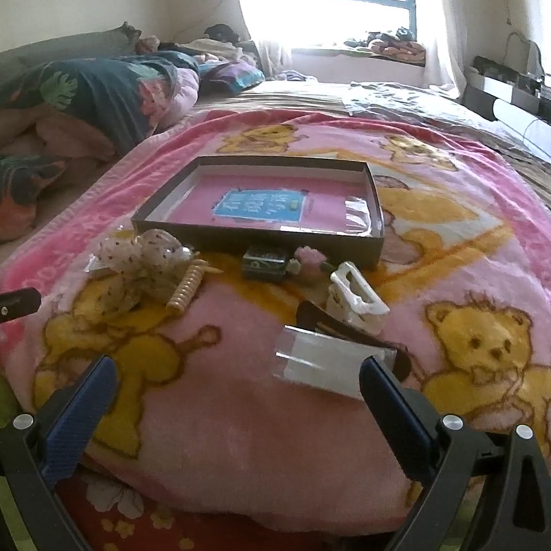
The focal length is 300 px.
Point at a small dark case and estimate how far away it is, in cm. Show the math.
Pixel: (264, 262)
Edges: (263, 280), (267, 248)
Apparent span = √((267 - 263)² + (280 - 248)²) = 32 px
True span ≈ 3.4 cm
Distance = focal length · true span / apparent span = 300 · 3.4 / 32 = 31.9 cm
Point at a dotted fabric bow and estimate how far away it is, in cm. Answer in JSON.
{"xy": [139, 262], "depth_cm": 29.2}
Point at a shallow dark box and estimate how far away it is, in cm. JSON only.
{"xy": [260, 237], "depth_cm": 31.5}
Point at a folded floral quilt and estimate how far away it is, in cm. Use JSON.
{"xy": [46, 121], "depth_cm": 55.8}
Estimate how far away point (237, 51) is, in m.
1.892
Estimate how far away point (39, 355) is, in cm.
27.4
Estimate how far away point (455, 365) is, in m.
0.199
